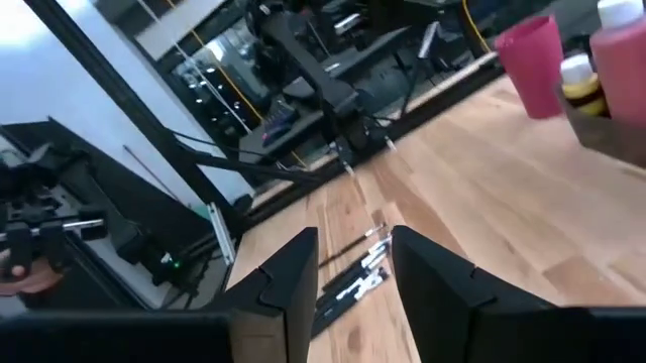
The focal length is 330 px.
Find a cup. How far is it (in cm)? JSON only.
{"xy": [528, 44], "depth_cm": 43.2}
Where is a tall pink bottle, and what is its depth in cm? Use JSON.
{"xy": [618, 43], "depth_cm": 27.8}
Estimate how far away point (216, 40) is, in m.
3.501
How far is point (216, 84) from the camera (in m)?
3.658
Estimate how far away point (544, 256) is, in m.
0.313
